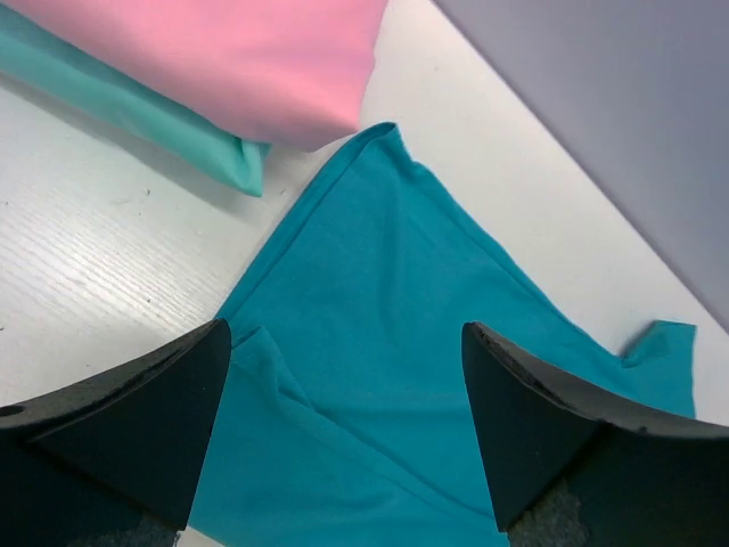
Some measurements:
Tell me the distance from the viewpoint to the pink t-shirt at pixel (229, 57). In mm, please.
Answer:
226 mm
Tell me the distance between the camera and pixel (19, 242). In mm, please.
Answer:
251 mm
farther from camera: pixel (129, 385) or pixel (31, 108)?
Answer:
pixel (31, 108)
Pixel (475, 334) — depth? In mm, please.
Answer:
133 mm
